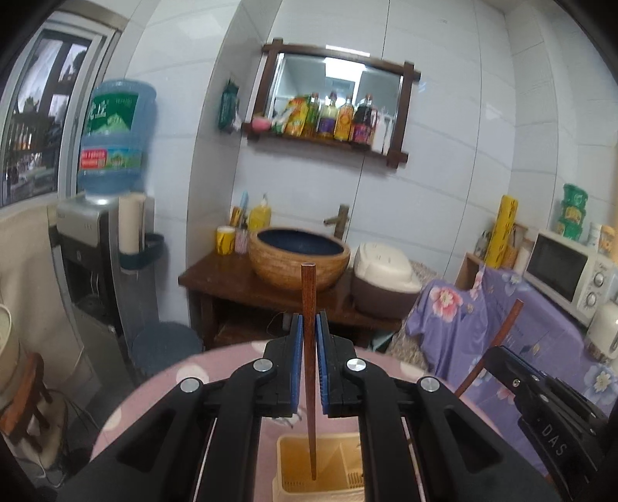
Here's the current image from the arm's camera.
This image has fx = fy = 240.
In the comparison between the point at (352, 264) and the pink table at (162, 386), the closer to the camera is the pink table at (162, 386).
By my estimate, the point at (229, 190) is 41in from the camera.
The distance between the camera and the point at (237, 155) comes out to 41in.
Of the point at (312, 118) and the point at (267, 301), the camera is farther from the point at (312, 118).
